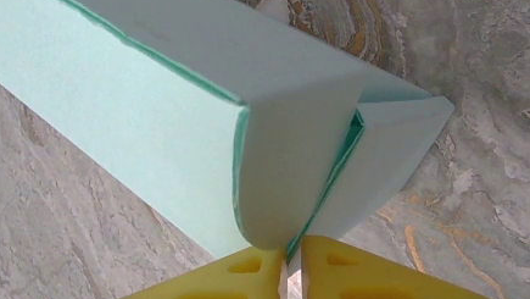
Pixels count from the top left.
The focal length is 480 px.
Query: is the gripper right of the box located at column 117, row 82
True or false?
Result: true
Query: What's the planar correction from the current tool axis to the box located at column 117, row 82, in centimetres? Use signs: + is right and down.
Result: (-3.8, -2.8)
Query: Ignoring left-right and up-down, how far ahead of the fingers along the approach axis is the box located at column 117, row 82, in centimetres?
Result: 2.4
